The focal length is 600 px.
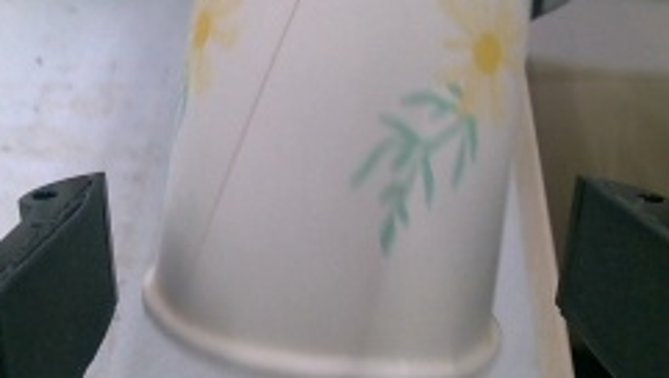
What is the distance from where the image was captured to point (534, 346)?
0.206 metres

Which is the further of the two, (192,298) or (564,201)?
(564,201)

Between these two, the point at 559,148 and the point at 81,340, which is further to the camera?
the point at 559,148

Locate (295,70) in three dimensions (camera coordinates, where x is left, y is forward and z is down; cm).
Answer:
(0.7, 10.2, -2.0)

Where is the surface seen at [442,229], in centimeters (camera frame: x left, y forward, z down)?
(-1.8, 10.5, 0.7)

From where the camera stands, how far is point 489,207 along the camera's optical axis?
0.361 ft

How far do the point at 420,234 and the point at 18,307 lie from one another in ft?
0.208

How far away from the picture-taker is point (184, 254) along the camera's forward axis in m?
0.108

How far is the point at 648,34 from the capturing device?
1.059m

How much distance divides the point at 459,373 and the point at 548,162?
26.1cm

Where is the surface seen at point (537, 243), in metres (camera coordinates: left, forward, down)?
(-0.073, 0.224, 0.020)

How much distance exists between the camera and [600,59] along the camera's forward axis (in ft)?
3.359

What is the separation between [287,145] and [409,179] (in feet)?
0.070

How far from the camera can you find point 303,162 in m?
0.102

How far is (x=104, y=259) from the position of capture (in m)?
0.102

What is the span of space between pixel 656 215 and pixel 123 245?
0.566 ft

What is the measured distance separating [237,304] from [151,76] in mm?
174

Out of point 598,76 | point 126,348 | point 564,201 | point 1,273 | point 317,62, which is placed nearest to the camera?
point 1,273

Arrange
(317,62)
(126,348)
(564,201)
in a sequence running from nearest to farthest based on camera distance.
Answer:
(317,62) < (126,348) < (564,201)

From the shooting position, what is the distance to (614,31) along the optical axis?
41.61 inches

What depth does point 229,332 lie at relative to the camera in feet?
0.342

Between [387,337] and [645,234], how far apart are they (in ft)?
0.139

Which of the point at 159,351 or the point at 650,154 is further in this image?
the point at 650,154
